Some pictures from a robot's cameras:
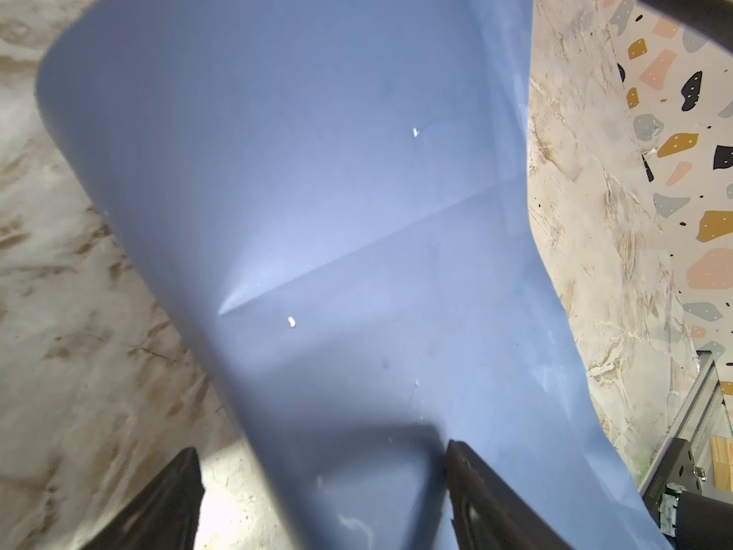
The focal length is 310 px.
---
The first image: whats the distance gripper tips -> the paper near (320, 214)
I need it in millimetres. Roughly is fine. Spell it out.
seventy-one millimetres

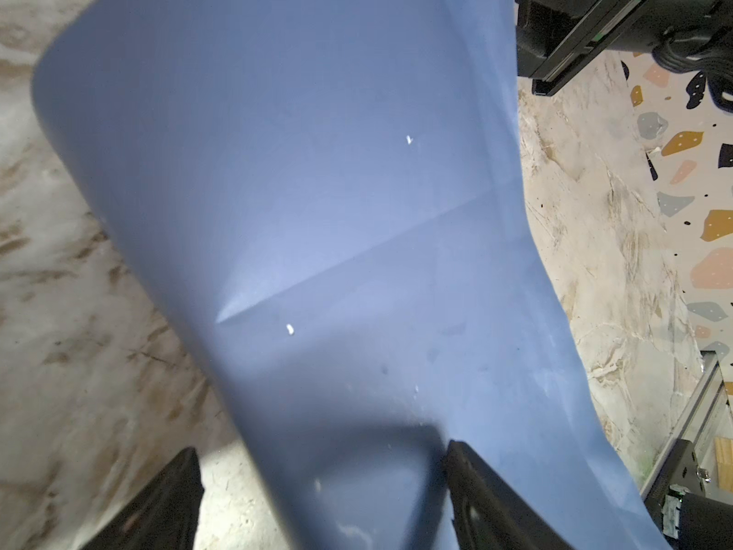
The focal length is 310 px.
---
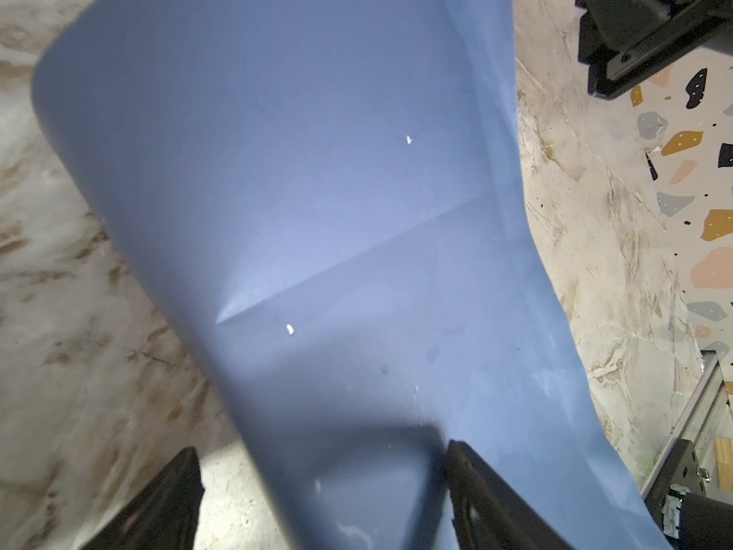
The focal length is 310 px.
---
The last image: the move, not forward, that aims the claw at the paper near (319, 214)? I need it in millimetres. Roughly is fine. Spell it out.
zero millimetres left and seventy millimetres up

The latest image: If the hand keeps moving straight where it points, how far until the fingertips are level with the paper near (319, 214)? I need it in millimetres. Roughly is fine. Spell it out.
twelve millimetres

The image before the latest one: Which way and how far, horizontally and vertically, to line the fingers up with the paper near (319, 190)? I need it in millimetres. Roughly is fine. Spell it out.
zero millimetres left and seventy-five millimetres up

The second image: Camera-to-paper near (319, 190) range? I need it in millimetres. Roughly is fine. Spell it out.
seventy-two millimetres

